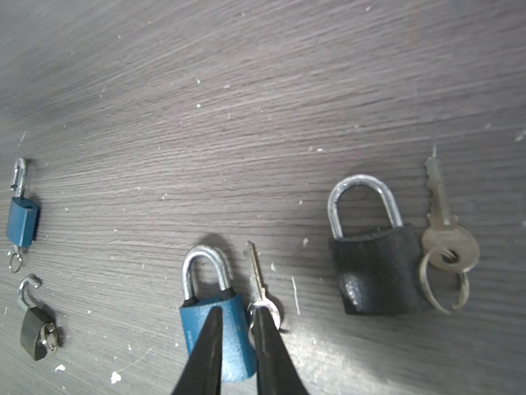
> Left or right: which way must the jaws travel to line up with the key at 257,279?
right
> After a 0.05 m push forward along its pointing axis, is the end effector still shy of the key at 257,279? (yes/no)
no
